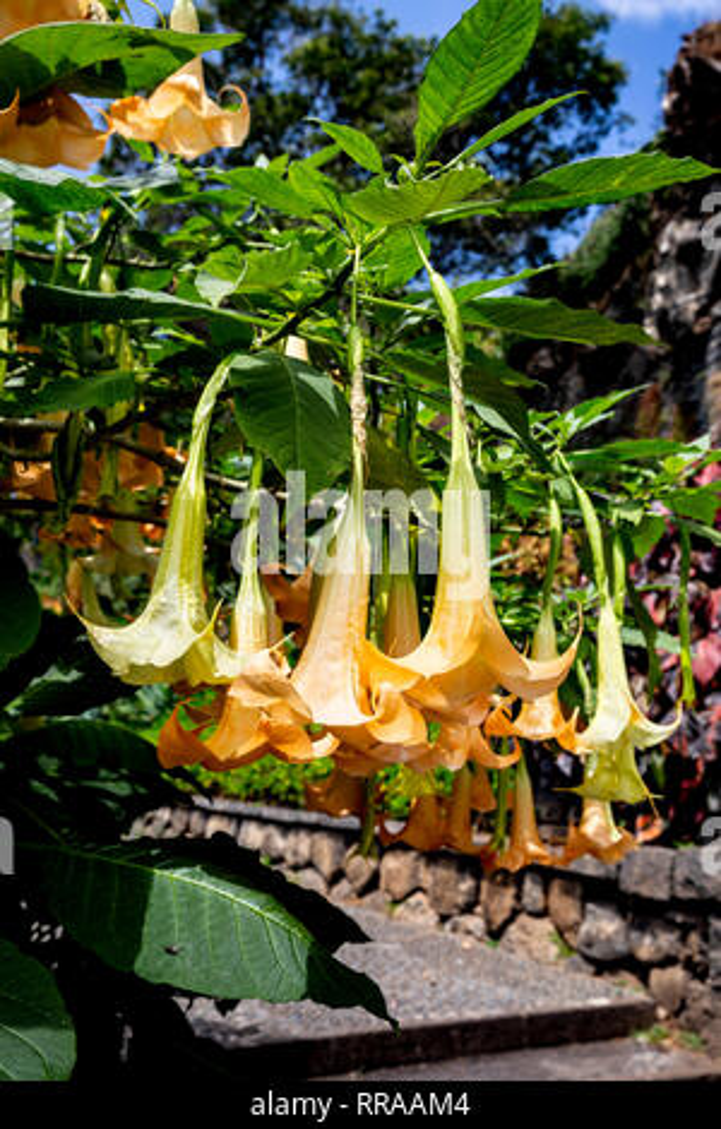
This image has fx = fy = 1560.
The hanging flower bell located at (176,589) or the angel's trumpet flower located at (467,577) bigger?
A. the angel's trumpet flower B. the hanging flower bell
A.

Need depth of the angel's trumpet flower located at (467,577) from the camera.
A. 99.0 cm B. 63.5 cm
A.

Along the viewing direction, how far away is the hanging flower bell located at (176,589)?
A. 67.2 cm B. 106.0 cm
B.

